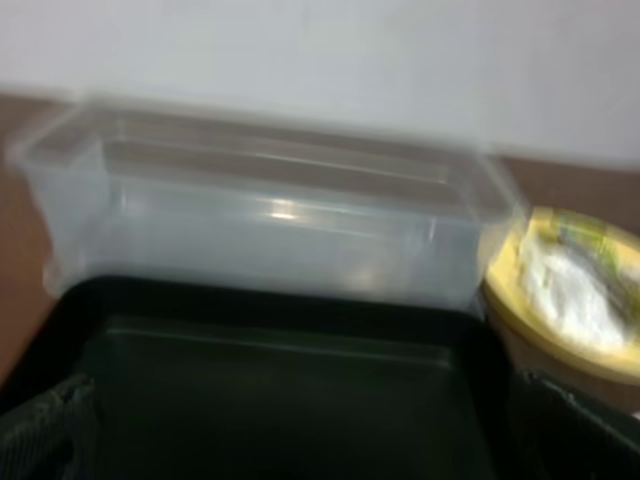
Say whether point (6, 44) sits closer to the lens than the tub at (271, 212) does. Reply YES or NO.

NO

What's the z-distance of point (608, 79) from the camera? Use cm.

55.1 centimeters

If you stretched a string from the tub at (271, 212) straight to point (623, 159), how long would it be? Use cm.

57.9 centimeters

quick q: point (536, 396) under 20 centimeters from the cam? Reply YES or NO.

YES

